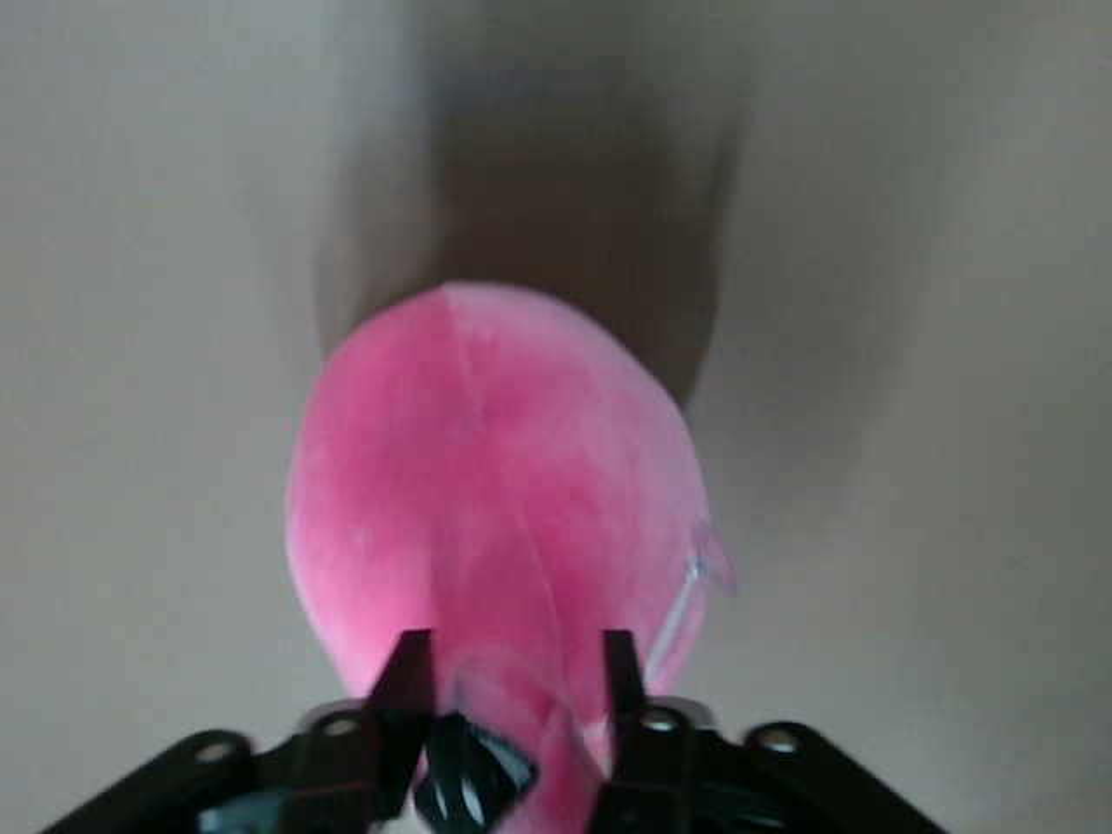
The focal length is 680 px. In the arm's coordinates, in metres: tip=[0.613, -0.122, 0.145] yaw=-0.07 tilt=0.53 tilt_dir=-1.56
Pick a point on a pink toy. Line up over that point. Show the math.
Pink toy: pixel (496, 482)
Where the gripper would land: (516, 664)
Gap right in the picture ≈ -0.004 m
Gap up in the picture ≈ 0.024 m
Picture right, in the arm's axes = (cos(yaw), sin(yaw)) = (cos(-0.07), sin(-0.07)) = (0.998, -0.070)
Picture up, in the arm's axes = (-sin(yaw), cos(yaw)) = (0.070, 0.998)
Move = gap right × picture right + gap up × picture up = -0.004 × (0.998, -0.070) + 0.024 × (0.070, 0.998) = (-0.002, 0.024) m
Target = tip + move = (0.613, -0.122) + (-0.002, 0.024) = (0.611, -0.098) m
Length of the move = √((-0.002)² + 0.024²) = 0.024 m
Lined up before the move (within 0.02 m)? 0.024 ≥ 0.02, so no
